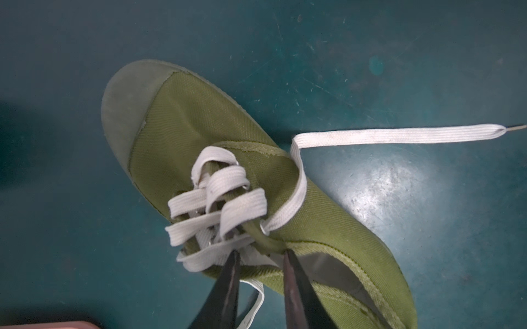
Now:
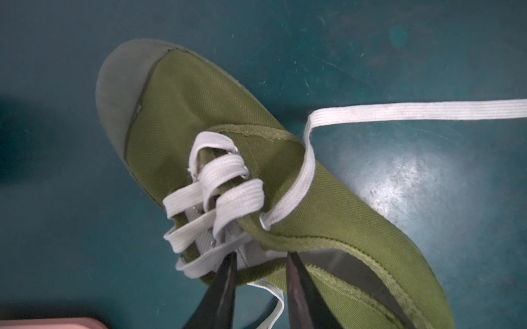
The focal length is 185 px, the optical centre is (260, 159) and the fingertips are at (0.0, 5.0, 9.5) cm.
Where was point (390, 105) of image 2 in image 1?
[362, 130]
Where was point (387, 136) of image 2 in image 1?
[366, 151]
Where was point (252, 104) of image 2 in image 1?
[250, 123]
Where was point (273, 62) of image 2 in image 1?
[267, 83]
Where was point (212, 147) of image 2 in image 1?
[217, 160]
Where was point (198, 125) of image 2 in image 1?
[200, 141]
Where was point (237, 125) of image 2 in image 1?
[236, 142]
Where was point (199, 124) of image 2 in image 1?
[201, 140]
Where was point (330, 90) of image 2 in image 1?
[317, 110]
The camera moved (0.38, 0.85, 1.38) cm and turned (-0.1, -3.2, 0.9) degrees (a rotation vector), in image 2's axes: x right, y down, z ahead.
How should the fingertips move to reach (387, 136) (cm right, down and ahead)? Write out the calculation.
In image 1: (366, 151)
Lens distortion: small
Corrected for the turn = (366, 151) rotated by (0.1, 3.2, -0.9) degrees = (380, 149)
Parallax in y = 149 − 136 = 13 px
Pixels from centre = 149 − 159 = -10 px
Depth = (focal length × move down − pixels from centre × move ahead) ÷ parallax = (185 × 0.85 − (-10) × 1.38) ÷ 13 = (157.25 − (-13.8)) ÷ 13 = 171.05 ÷ 13 = 13.2 cm
Right of the camera = (x − centre x) × depth ÷ focal length = (387 − 260) × 13.2 ÷ 185 = 9.1 cm
Down from the camera = (y − centre y) × depth ÷ focal length = (136 − 159) × 13.2 ÷ 185 = -1.6 cm
From the fingertips = (right, down, depth) − fingertips = (9.1, -1.6, 13.2) − (0.0, 5.0, 9.5) = (9.1, -6.6, 3.7) cm
Between the fingers? no
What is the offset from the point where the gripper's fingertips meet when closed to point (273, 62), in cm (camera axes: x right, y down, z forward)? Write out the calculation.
In image 1: (267, 83)
Lens distortion: small
Corrected for the turn = (267, 83) rotated by (0.1, 3.2, -0.9) degrees = (276, 82)
Parallax in y = 82 − 62 = 20 px
Pixels from centre = 82 − 159 = -77 px
Depth = (focal length × move down − pixels from centre × move ahead) ÷ parallax = (185 × 0.85 − (-77) × 1.38) ÷ 20 = (157.25 − (-106.26)) ÷ 20 = 263.51 ÷ 20 = 13.2 cm
Right of the camera ≈ 0.9 cm
Down from the camera ≈ -6.5 cm
From the fingertips = (right, down, depth) − fingertips = (0.9, -6.5, 13.2) − (0.0, 5.0, 9.5) = (0.9, -11.5, 3.7) cm
Between the fingers? no
